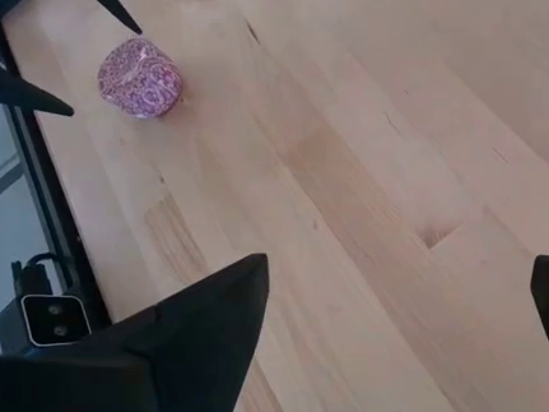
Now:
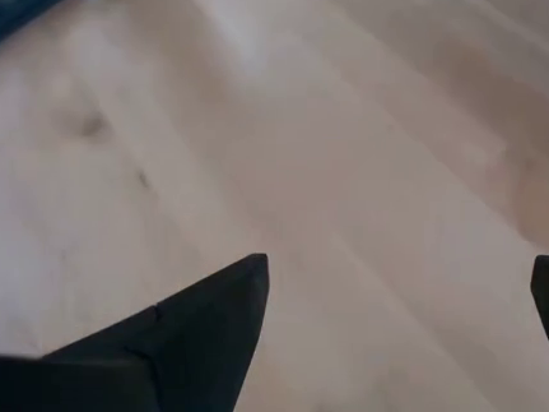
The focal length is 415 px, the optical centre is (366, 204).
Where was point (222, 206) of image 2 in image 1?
[333, 52]
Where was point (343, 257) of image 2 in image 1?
[456, 93]
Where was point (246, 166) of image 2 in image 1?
[356, 15]
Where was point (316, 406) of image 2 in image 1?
[428, 226]
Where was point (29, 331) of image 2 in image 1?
[159, 164]
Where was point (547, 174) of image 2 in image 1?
out of view
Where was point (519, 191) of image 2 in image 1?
out of view
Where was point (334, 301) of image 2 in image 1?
[447, 134]
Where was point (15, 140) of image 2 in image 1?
[137, 7]
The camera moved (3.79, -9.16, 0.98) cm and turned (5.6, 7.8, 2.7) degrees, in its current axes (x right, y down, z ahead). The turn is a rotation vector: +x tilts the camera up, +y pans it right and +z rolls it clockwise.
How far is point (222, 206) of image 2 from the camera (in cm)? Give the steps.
In image 1: (333, 52)
Lens distortion: small
With the camera's turn undone = (333, 52) rotated by (-5.6, -7.8, -2.7) degrees = (271, 97)
Parallax in y = 97 - 206 = -109 px
Pixels from centre = 97 - 204 = -107 px
Depth = (focal length · move down - pixels from centre · move ahead) / parallax = (415 · (-9.16) - (-107) · 0.98) / (-109) = (-3801.4 - (-104.86)) / (-109) = -3696.54 / (-109) = 33.9 cm
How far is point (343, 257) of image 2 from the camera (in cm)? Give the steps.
In image 1: (456, 93)
Lens distortion: small
With the camera's turn undone = (456, 93) rotated by (-5.6, -7.8, -2.7) degrees = (393, 135)
Parallax in y = 135 - 257 = -122 px
Pixels from centre = 135 - 204 = -69 px
Depth = (focal length · move down - pixels from centre · move ahead) / parallax = (415 · (-9.16) - (-69) · 0.98) / (-122) = (-3801.4 - (-67.62)) / (-122) = -3733.78 / (-122) = 30.6 cm
